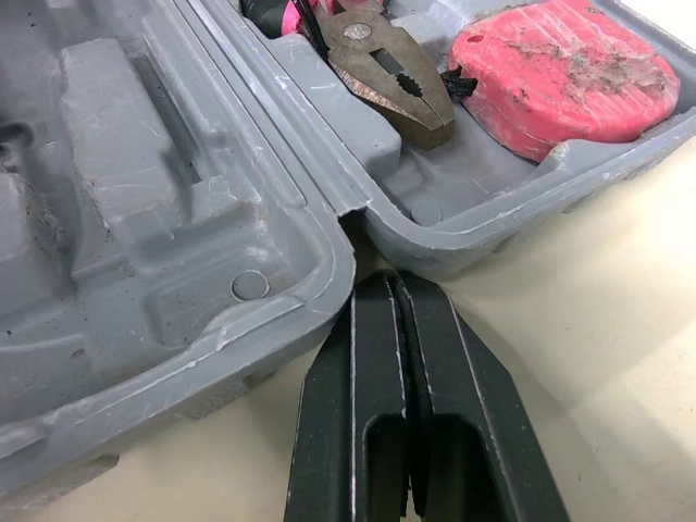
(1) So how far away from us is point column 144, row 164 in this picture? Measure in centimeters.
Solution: Looks like 9cm.
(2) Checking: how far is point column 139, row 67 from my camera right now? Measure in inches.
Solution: Roughly 5in.
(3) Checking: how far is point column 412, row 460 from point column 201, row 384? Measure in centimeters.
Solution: Around 3cm, point to point.
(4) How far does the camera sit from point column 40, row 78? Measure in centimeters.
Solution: 12cm or so.
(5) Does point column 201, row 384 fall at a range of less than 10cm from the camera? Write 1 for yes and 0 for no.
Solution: 1
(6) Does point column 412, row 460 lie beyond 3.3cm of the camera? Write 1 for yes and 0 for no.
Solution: 1
